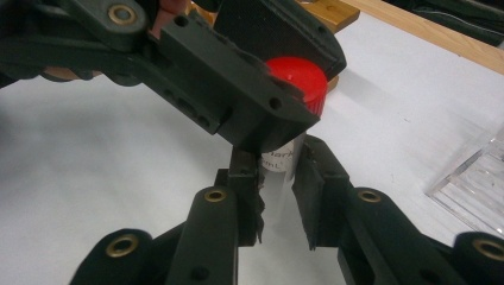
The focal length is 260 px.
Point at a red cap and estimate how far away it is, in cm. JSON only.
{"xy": [293, 69], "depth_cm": 7.7}
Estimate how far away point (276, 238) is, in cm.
18.9
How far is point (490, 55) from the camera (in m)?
0.353
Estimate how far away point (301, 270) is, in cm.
17.6
